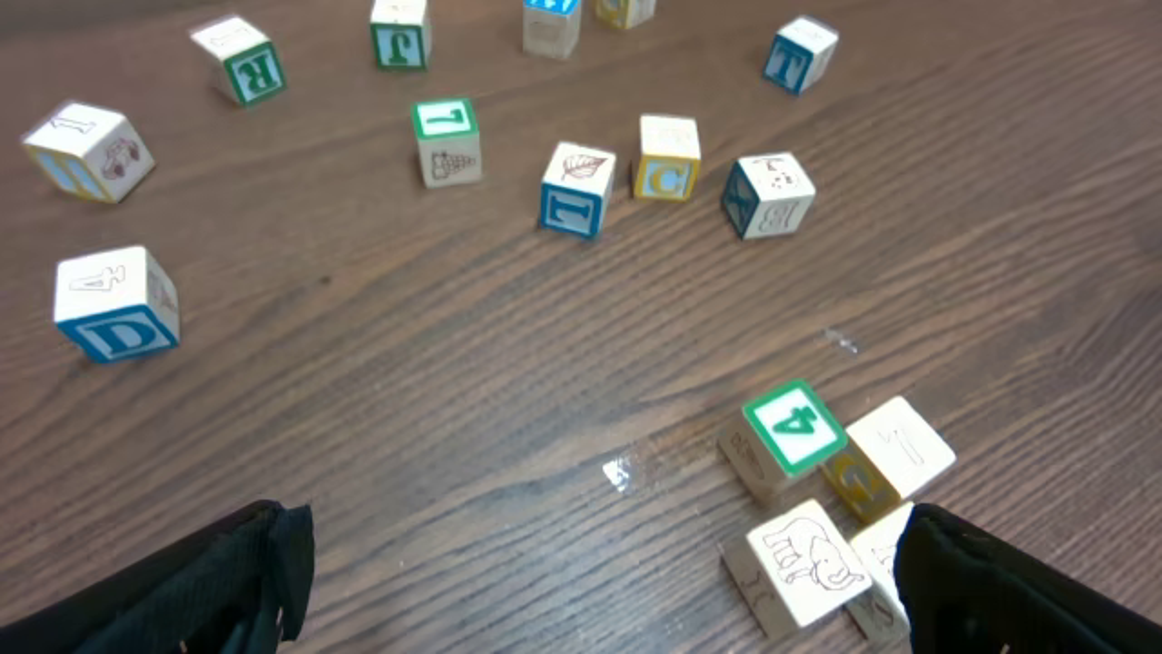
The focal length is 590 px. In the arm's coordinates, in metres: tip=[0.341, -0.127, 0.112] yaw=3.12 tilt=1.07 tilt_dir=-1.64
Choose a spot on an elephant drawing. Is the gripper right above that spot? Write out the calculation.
Elephant drawing: at (808, 560)
Spot straight below the gripper: (550, 641)
Error right in the picture: about 0.081 m
Error up in the picture: about 0.020 m
Picture right, in the arm's axes = (cos(yaw), sin(yaw)) = (cos(3.12), sin(3.12)) = (-1.000, 0.022)
Picture up, in the arm's axes = (-sin(yaw), cos(yaw)) = (-0.022, -1.000)
Move = error right * picture right + error up * picture up = 0.081 * (-1.000, 0.022) + 0.020 * (-0.022, -1.000) = (-0.081, -0.018) m
New position = tip + move = (0.341, -0.127) + (-0.081, -0.018) = (0.260, -0.145) m
Length of the move = sqrt((-0.081)^2 + (-0.018)^2) = 0.083 m
Lined up (within 0.02 m)? 0.083 >= 0.02, so no
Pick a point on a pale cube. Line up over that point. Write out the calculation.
Pale cube: at (115, 311)
Spot straight below the gripper: (550, 641)
Error right in the picture: about -0.165 m
Error up in the picture: about 0.101 m
Picture right, in the arm's axes = (cos(yaw), sin(yaw)) = (cos(3.12), sin(3.12)) = (-1.000, 0.022)
Picture up, in the arm's axes = (-sin(yaw), cos(yaw)) = (-0.022, -1.000)
Move = error right * picture right + error up * picture up = -0.165 * (-1.000, 0.022) + 0.101 * (-0.022, -1.000) = (0.163, -0.105) m
New position = tip + move = (0.341, -0.127) + (0.163, -0.105) = (0.504, -0.232) m
Length of the move = sqrt(0.163^2 + (-0.105)^2) = 0.194 m
Lined up before the move (within 0.02 m)? 0.194 >= 0.02, so no
